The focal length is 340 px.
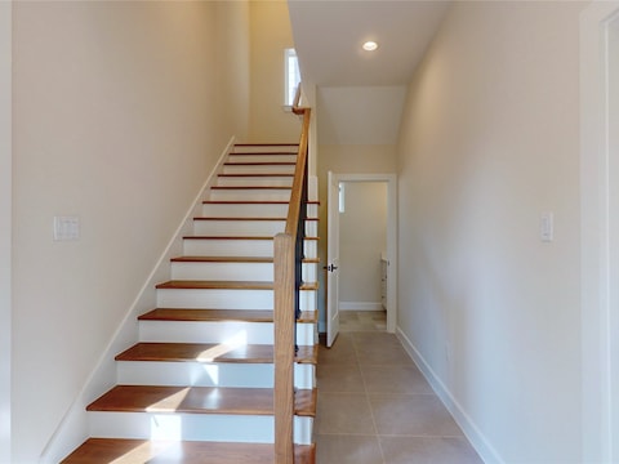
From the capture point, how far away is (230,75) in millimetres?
4469

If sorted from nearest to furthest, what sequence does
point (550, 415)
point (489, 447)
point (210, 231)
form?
point (550, 415), point (489, 447), point (210, 231)

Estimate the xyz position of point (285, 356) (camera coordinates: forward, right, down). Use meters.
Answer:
(1.47, -0.10, 0.53)

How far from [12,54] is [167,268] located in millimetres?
1600

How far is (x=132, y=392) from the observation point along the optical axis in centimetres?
185

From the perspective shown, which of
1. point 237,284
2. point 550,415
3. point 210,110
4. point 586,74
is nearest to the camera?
point 586,74

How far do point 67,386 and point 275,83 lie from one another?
17.0 ft

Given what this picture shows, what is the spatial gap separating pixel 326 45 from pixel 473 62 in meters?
1.43

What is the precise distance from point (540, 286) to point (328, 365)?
7.70ft

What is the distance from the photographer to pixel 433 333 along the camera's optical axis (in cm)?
289

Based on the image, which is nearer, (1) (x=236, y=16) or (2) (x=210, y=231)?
(2) (x=210, y=231)

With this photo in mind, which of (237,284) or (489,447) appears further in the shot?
(237,284)

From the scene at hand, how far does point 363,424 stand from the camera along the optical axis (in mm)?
2316

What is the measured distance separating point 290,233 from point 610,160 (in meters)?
1.16

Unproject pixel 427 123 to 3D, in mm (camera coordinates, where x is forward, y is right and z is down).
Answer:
(3079, 1055, -975)

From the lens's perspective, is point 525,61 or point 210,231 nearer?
point 525,61

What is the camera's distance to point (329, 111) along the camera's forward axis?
166 inches

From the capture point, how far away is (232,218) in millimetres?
3088

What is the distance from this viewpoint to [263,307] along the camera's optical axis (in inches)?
92.4

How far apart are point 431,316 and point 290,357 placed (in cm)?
189

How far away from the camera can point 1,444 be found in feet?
4.12

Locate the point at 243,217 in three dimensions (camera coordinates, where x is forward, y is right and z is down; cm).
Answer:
(322, -62, -14)

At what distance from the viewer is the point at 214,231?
3070mm
